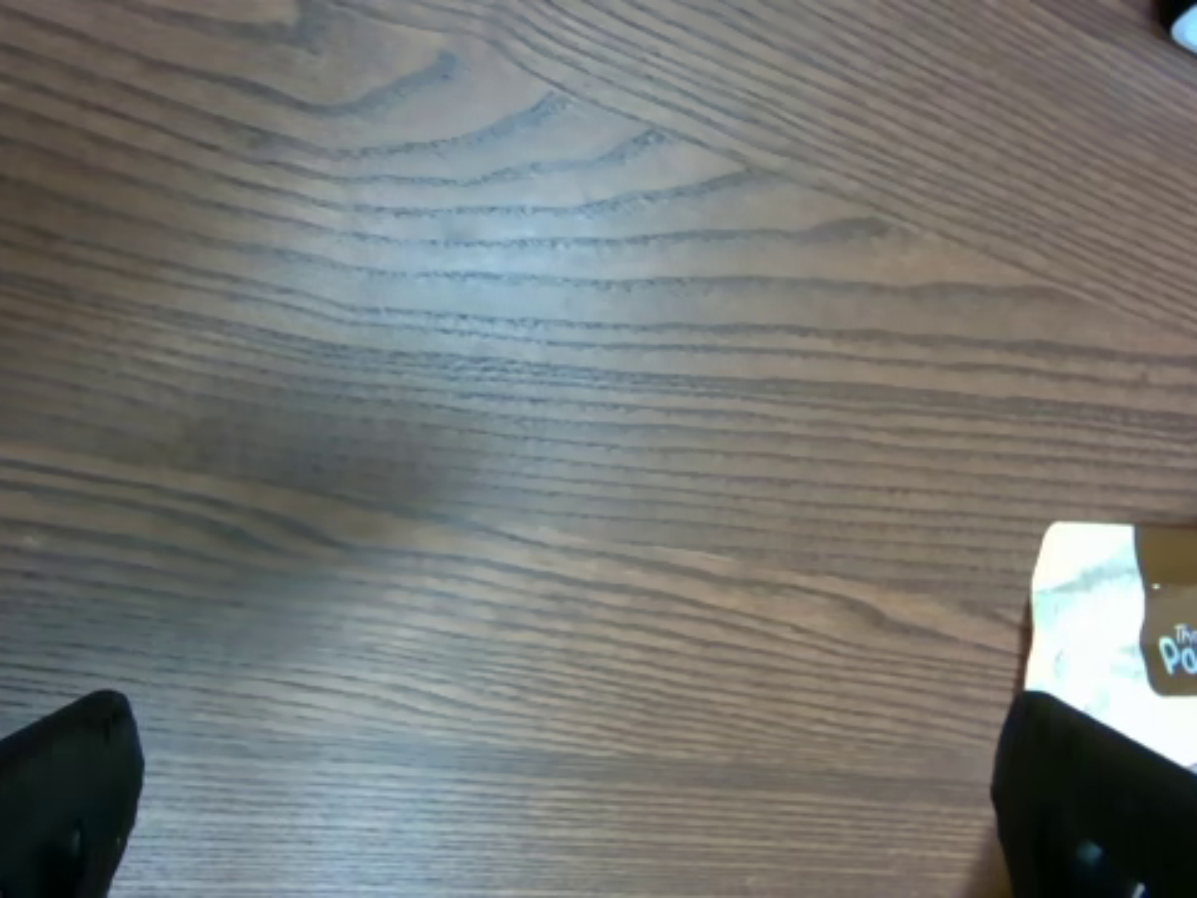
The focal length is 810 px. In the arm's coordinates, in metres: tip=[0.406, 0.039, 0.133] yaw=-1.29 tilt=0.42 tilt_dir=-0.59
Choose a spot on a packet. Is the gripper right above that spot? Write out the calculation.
Packet: pixel (1185, 614)
Where the gripper would land: (389, 478)
Error right in the picture ≈ 0.311 m
Error up in the picture ≈ -0.073 m
Picture right, in the arm's axes = (cos(yaw), sin(yaw)) = (cos(-1.29), sin(-1.29)) = (0.277, -0.961)
Picture up, in the arm's axes = (-sin(yaw), cos(yaw)) = (0.961, 0.277)
Move = error right * picture right + error up * picture up = 0.311 * (0.277, -0.961) + (-0.073) * (0.961, 0.277) = (0.016, -0.319) m
Target = tip + move = (0.406, 0.039) + (0.016, -0.319) = (0.422, -0.280) m
Distance to move = sqrt(0.016^2 + (-0.319)^2) = 0.319 m
Lined up (within 0.02 m)? 0.319 >= 0.02, so no
